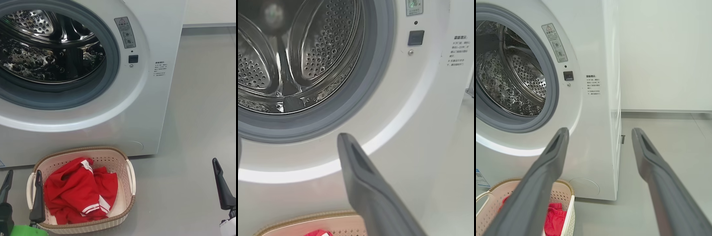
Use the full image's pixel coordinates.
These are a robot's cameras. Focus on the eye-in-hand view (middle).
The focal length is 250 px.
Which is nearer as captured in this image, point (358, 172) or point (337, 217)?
point (358, 172)

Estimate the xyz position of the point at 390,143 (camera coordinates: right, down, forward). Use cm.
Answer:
(5.4, 4.2, 44.1)

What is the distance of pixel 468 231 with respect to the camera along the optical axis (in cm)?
66.1

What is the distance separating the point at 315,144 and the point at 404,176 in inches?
6.99

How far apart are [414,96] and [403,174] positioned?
15.5 cm

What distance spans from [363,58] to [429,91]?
10.9 cm

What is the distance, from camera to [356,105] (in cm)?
40.0

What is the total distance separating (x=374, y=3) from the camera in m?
0.33

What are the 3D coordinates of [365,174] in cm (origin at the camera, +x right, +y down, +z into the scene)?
(0.3, 1.8, 8.4)

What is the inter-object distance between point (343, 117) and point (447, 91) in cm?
15.9

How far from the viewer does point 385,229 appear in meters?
0.07

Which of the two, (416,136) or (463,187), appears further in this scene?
(463,187)

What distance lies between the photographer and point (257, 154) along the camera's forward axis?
0.40 metres

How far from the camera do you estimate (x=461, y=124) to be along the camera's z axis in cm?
107.0

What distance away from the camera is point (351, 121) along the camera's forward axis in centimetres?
42.1

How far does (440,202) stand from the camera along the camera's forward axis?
72.4 cm

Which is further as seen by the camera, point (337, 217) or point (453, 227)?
point (453, 227)

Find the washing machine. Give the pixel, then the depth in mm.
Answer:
(431, 122), 445 mm
